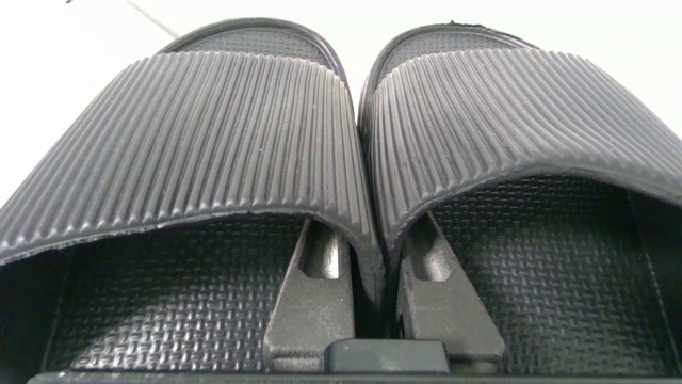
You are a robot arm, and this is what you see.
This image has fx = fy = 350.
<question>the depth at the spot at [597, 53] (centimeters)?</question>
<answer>About 34.0 cm.</answer>
